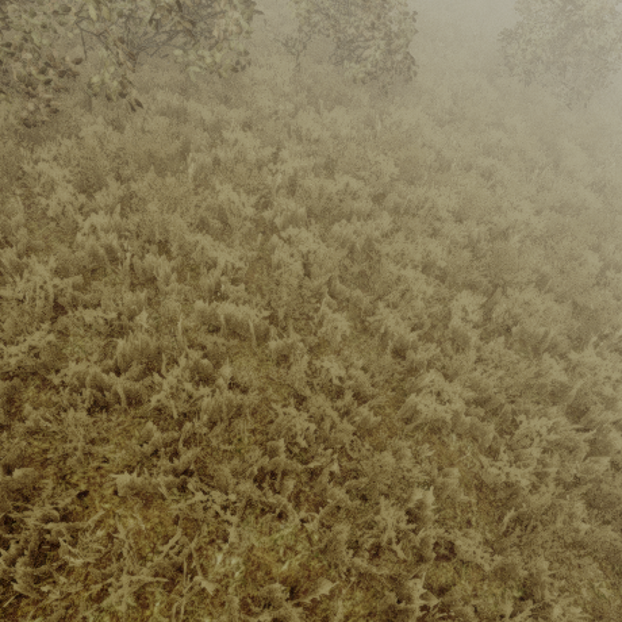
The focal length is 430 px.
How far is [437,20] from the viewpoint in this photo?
11.5m

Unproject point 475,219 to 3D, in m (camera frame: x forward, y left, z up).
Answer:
(6.66, -2.63, 1.46)

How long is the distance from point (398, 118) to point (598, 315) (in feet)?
15.4

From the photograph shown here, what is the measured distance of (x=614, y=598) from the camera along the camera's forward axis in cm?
382

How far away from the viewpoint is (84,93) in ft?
22.1

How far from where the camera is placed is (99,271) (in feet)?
16.2

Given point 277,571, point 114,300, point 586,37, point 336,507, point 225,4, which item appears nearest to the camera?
point 277,571

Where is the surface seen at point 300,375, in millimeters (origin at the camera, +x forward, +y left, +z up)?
(4254, 84, -617)

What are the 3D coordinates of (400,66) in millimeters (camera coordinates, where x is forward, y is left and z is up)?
(8326, -1807, 4873)

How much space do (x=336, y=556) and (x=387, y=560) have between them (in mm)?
510

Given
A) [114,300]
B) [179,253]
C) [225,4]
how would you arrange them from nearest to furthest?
[114,300], [179,253], [225,4]

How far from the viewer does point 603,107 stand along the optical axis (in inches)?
437

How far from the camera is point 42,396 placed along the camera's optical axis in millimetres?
4011

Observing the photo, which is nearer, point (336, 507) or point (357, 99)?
point (336, 507)

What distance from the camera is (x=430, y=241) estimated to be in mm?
5801

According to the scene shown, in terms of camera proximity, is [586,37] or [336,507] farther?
[586,37]

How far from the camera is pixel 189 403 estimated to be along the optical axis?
400cm

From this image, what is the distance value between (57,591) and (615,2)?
15450 millimetres

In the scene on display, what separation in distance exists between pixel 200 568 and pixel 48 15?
668 centimetres

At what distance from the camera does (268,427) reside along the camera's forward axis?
4159mm

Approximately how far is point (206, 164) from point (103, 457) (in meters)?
4.13

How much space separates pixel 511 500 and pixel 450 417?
980 millimetres

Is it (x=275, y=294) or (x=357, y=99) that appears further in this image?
(x=357, y=99)
